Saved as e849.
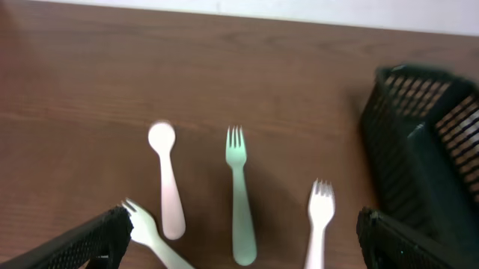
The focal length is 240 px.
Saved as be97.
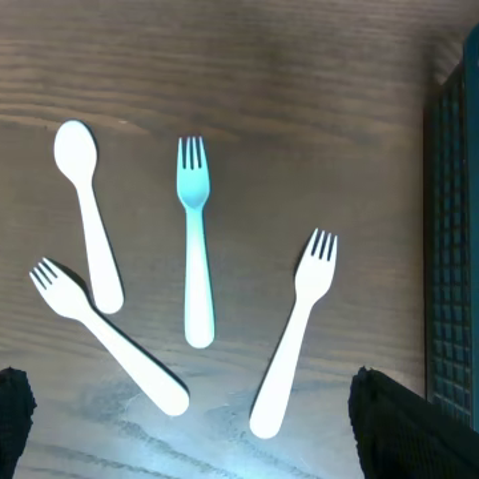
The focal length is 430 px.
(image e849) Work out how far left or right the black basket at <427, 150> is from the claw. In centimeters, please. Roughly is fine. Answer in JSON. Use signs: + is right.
{"right_cm": 26}
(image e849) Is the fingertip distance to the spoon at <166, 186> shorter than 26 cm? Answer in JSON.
{"result": true}
